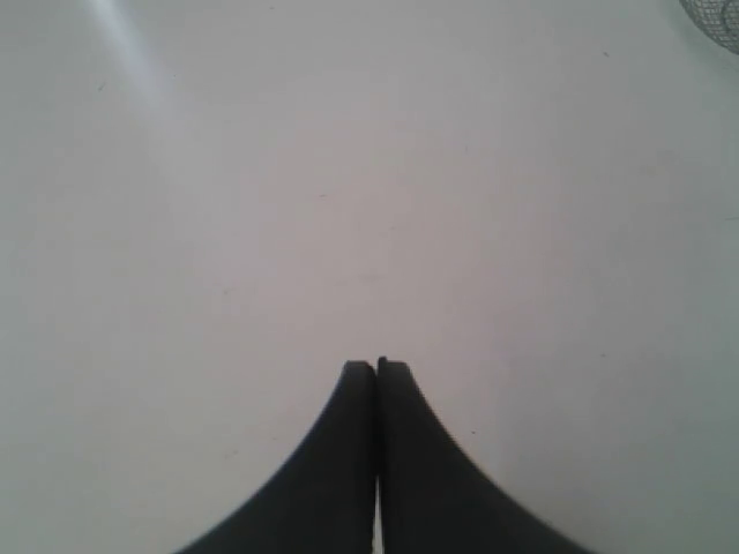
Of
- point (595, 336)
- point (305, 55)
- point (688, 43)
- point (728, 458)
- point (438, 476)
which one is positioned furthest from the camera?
point (305, 55)

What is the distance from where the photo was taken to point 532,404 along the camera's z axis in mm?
224

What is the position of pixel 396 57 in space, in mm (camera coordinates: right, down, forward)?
(21, -138, 405)

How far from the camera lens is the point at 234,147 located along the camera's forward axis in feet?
1.196

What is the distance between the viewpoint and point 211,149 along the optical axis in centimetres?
36.6

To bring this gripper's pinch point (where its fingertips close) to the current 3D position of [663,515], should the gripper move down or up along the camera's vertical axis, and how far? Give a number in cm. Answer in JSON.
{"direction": "down", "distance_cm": 5.7}

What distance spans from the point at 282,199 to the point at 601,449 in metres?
0.204

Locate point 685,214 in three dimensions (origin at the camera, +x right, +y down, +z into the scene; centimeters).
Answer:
(15.2, -1.8, 27.5)

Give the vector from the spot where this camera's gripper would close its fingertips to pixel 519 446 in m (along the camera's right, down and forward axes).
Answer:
(0.055, 0.041, 0.095)

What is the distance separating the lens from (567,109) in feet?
1.115

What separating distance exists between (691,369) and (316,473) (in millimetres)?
200

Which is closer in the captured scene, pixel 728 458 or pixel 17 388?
pixel 728 458

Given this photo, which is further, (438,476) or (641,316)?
(641,316)

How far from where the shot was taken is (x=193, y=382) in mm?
254

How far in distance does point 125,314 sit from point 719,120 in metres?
0.331

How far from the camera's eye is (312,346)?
0.257 m

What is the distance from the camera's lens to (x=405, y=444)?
0.272 ft

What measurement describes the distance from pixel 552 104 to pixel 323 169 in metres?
0.143

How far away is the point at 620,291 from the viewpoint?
252mm

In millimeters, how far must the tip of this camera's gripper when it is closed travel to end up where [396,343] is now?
132

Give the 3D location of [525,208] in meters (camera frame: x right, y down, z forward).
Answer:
(0.081, -0.022, 0.293)

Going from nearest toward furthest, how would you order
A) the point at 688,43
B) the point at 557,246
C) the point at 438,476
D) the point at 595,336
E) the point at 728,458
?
the point at 438,476 → the point at 728,458 → the point at 595,336 → the point at 557,246 → the point at 688,43

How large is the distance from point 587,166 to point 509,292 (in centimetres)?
9.5

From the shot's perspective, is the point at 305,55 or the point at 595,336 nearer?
the point at 595,336

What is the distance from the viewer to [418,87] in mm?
378

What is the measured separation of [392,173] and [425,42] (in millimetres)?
140

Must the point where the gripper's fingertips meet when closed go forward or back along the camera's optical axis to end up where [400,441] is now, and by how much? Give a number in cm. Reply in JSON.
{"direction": "back", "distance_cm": 3.5}
